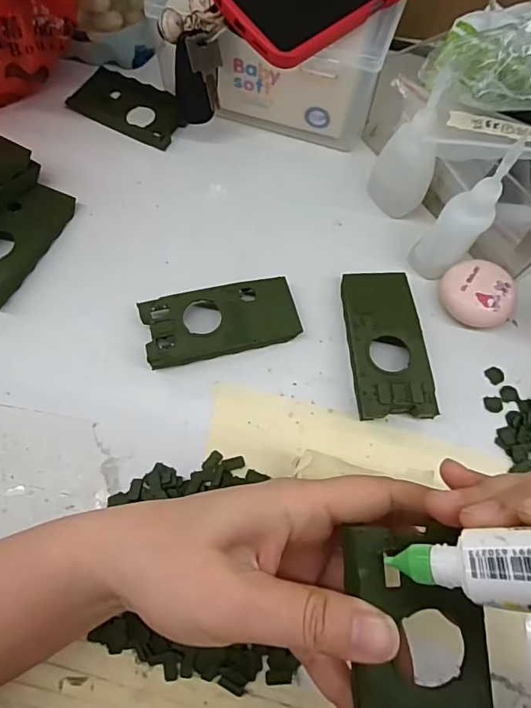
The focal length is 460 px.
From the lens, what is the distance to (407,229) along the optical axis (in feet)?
1.169

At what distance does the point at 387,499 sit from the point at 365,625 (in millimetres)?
46

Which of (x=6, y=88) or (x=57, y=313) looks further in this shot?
(x=6, y=88)

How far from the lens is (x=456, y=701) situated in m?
0.173

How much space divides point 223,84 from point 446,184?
0.192m

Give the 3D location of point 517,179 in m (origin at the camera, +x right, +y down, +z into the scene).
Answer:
(0.155, -0.111, 0.301)

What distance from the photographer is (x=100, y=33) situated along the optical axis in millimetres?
383

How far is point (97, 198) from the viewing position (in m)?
0.357

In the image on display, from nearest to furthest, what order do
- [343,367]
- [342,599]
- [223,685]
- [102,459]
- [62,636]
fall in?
[342,599] → [62,636] → [223,685] → [102,459] → [343,367]

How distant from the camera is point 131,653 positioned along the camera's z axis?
253 millimetres

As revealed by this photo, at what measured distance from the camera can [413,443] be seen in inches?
12.01

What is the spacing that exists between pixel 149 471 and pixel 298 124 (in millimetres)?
298

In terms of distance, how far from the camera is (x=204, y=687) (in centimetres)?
24.9

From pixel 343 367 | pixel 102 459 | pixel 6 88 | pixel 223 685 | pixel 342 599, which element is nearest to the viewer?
pixel 342 599

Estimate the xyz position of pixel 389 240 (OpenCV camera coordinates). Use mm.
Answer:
(90, -87, 354)

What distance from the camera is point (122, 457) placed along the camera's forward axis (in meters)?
0.289

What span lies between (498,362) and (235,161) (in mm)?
254

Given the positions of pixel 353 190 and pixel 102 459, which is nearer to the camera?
pixel 102 459

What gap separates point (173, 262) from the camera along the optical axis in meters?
0.344

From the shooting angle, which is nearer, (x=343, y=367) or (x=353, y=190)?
(x=343, y=367)

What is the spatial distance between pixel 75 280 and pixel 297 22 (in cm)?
31.3

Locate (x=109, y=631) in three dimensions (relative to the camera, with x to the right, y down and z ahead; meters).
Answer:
(-0.087, 0.151, 0.253)

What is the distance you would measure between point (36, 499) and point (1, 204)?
216mm
